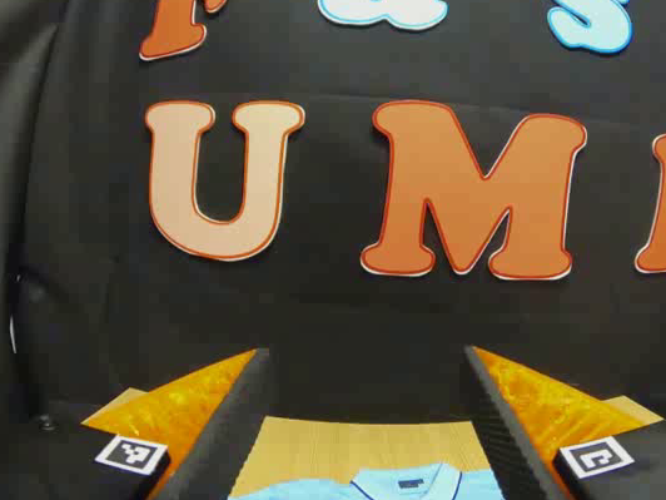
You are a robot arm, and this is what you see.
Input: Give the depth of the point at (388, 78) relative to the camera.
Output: Its depth is about 64.0 centimetres.
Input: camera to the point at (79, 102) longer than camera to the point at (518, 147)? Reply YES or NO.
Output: YES
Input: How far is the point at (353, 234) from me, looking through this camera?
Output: Looks like 68.8 centimetres.
